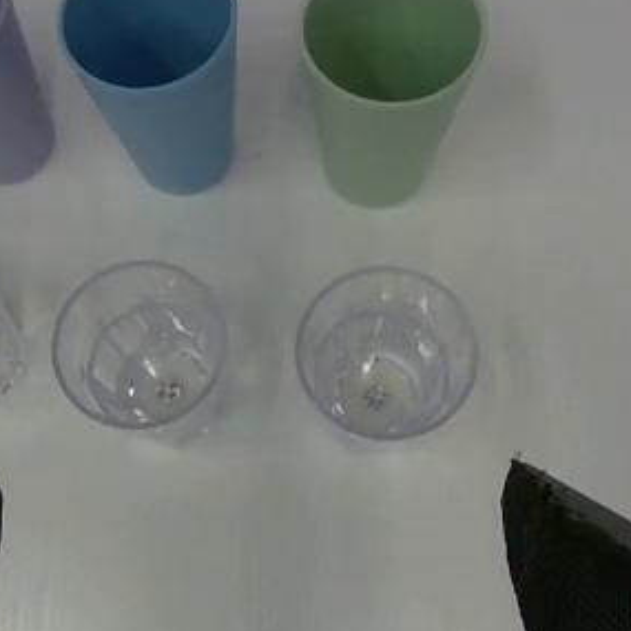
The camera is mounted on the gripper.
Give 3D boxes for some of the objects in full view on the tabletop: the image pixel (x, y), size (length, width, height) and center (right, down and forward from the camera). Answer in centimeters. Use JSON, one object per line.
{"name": "clear drinking glass", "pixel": [384, 353], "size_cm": [9.5, 9.5, 1.5], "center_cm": [3.8, 1.8, 48.3]}
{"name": "clear drinking glass", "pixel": [142, 346], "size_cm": [8.0, 6.8, 7.9], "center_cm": [-8.5, 2.1, 44.8]}

